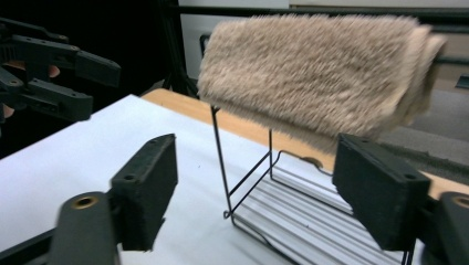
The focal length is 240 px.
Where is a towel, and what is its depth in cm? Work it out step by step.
Location: (314, 71)
Endpoints: (321, 16), (321, 148)
Span in pixels = 148 - 16 = 132 px
Actual span ≈ 7.2 cm
Distance = focal length * actual span / span in pixels = 240 * 7.2 / 132 = 13.1 cm
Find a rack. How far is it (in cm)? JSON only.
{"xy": [310, 212], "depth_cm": 34.9}
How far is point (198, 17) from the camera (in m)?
1.696
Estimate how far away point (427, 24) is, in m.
0.764
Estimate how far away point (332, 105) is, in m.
0.125
